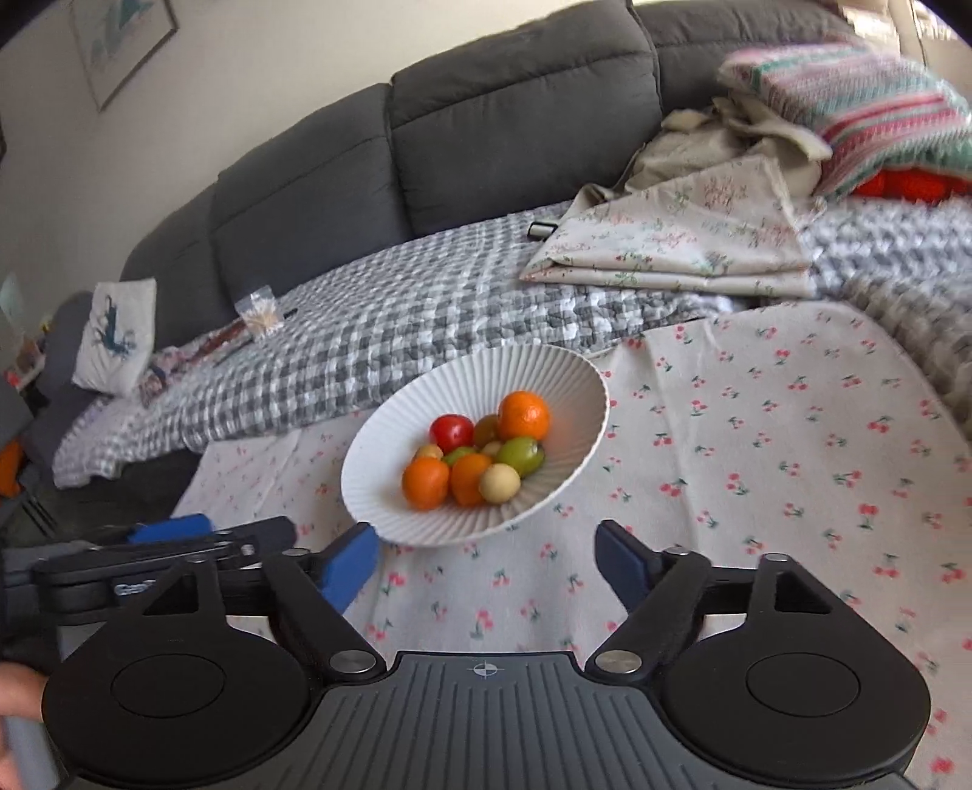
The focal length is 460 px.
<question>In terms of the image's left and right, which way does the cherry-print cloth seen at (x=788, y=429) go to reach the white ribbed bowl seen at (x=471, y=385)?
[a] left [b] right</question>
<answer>[a]</answer>
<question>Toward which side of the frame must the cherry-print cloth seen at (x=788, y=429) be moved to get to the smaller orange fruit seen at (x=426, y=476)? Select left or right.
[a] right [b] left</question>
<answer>[b]</answer>
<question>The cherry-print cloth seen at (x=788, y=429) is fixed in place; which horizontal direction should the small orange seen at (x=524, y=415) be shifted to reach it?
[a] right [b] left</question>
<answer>[a]</answer>
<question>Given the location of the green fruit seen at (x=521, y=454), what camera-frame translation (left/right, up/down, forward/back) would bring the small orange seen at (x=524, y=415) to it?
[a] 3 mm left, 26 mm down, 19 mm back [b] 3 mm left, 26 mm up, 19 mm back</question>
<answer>[a]</answer>
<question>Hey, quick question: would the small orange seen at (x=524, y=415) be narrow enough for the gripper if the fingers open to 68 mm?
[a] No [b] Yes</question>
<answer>[b]</answer>
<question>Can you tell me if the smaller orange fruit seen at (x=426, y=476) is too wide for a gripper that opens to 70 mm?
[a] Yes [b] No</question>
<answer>[b]</answer>
